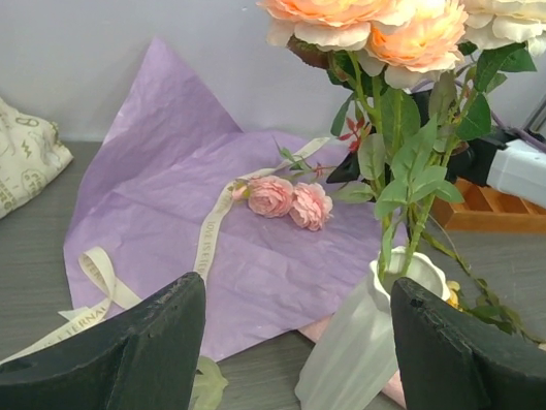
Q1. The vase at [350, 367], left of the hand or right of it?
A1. right

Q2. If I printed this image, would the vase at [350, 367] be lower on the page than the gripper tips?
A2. yes

